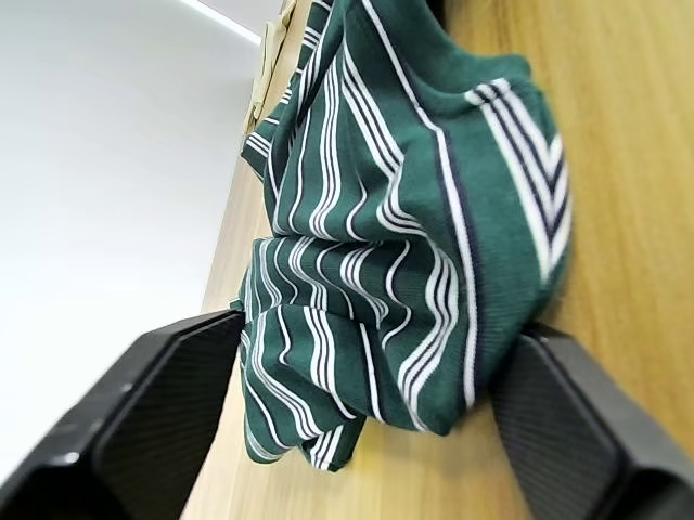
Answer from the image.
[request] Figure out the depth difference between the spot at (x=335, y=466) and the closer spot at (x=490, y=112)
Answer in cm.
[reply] 4.1
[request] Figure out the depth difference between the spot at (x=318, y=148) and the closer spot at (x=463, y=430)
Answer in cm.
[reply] 3.0
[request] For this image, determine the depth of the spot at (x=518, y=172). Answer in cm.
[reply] 8.5
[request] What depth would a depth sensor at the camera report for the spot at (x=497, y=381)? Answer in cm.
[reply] 8.2
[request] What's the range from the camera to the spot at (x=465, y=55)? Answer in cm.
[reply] 9.3
